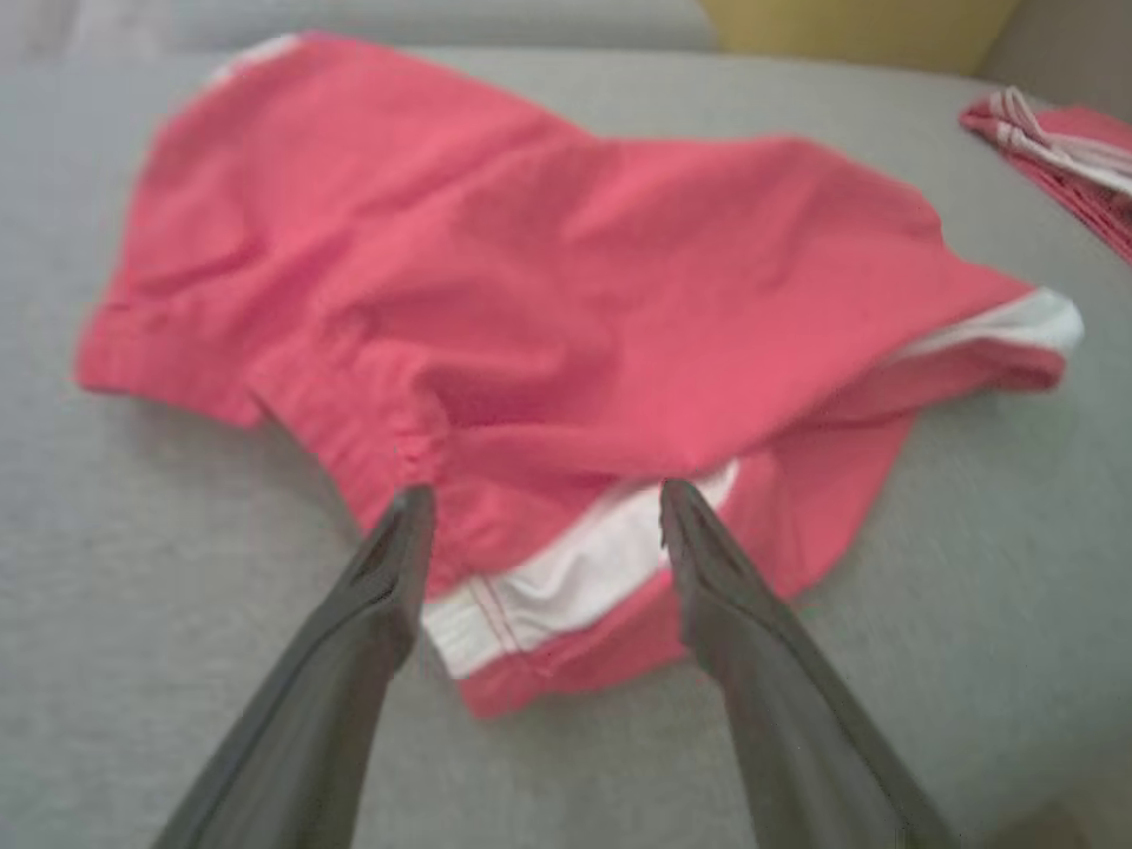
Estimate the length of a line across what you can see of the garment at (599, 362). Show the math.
Physical size ≈ 27.6 cm
Opposite edges: (241, 63), (835, 560)
Size in the image = √((835 − 241)² + (560 − 63)²) = 774 px
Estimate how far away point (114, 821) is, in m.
0.127
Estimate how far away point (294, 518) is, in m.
0.167
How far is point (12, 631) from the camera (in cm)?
14.0
